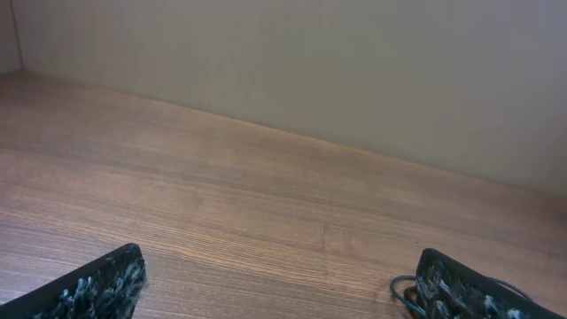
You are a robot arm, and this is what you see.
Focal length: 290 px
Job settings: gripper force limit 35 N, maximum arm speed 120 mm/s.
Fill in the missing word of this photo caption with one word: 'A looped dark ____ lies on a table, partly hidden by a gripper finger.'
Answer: Cable
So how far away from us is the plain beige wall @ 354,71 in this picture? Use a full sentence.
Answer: The distance between the lens and the plain beige wall @ 354,71 is 572 mm.
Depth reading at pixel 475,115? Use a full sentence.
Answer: From the viewpoint of this photo, pixel 475,115 is 602 mm away.
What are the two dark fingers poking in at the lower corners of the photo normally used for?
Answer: They are normally used for gripping and picking up objects.
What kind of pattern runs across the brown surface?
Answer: It has a streaky wood-grain pattern.
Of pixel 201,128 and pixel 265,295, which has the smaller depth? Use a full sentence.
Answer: Between pixel 265,295 and pixel 201,128, the nearer to the camera turns out to be pixel 265,295.
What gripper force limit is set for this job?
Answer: 35 N
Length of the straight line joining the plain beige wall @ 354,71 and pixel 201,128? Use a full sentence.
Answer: Measured point to point, the plain beige wall @ 354,71 and pixel 201,128 are 321 mm apart.
